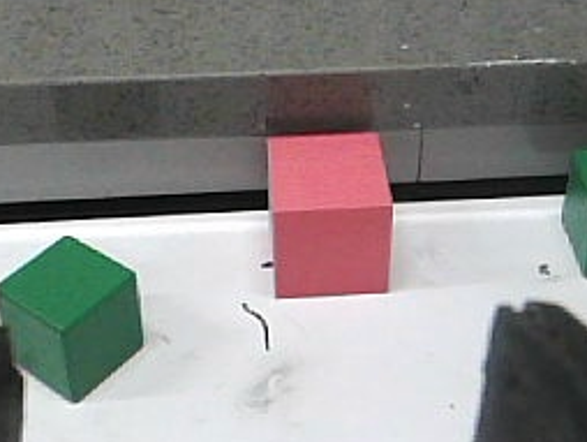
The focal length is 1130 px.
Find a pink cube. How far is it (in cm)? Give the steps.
Pixel: (327, 177)
Edge pixels: (327, 136), (335, 293)
Apparent size = √((335 - 327)² + (293 - 136)²) = 157 px
True size ≈ 8.1 cm
Distance = focal length × true size / apparent size = 1130 × 8.1 / 157 = 58.3 cm
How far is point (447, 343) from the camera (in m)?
0.556
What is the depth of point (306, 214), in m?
0.548
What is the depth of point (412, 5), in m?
0.636
